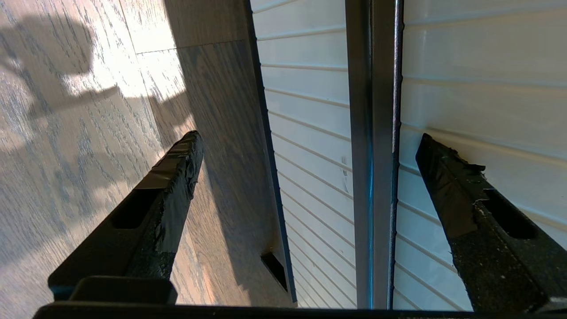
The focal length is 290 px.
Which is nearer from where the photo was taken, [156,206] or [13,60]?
[156,206]

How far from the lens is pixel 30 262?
0.30m

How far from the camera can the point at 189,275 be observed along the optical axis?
16.14 inches

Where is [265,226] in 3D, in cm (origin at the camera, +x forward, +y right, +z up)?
(45.3, -3.4, -10.4)

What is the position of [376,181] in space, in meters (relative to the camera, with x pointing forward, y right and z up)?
(0.144, 0.045, -0.010)

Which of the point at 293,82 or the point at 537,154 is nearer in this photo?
the point at 537,154

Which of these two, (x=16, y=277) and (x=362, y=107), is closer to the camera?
(x=362, y=107)

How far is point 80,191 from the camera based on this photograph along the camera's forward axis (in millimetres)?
310

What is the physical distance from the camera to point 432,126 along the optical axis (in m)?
0.12

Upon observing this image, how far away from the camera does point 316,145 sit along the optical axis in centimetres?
20.8

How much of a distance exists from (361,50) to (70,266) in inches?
4.81

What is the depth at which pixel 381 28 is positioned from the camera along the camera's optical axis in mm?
111

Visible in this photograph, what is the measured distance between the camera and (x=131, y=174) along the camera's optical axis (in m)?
0.33

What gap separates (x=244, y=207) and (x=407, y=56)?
0.34 m

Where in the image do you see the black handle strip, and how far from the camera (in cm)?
[374,155], 13.9 cm

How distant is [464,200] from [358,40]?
2.97 inches

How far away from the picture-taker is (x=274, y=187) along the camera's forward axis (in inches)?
11.94

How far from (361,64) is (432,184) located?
5.8 cm
